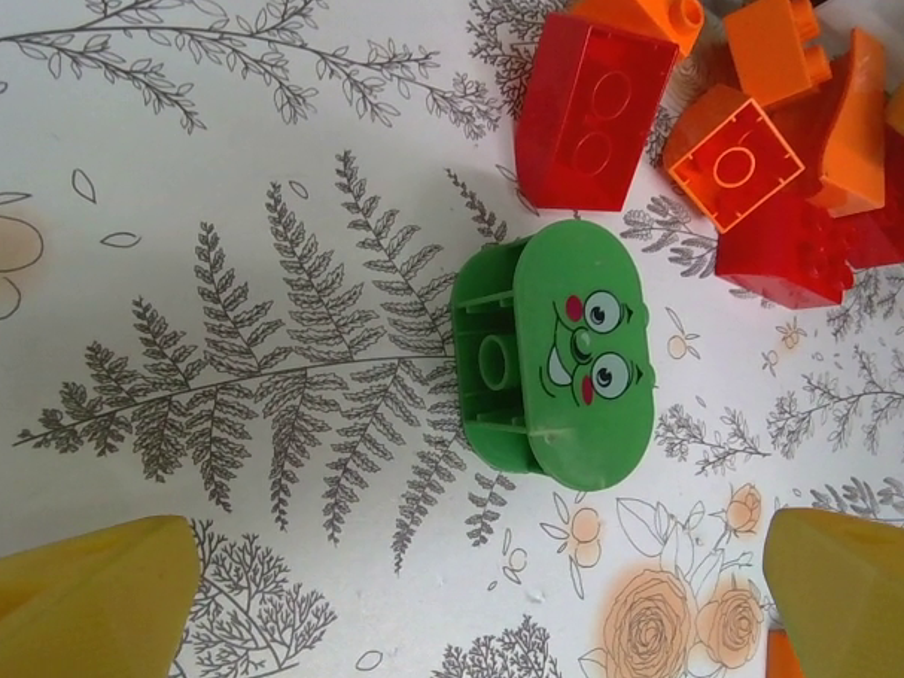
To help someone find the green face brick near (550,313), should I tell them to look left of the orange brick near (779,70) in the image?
yes

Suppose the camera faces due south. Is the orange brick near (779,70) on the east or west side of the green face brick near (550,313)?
west

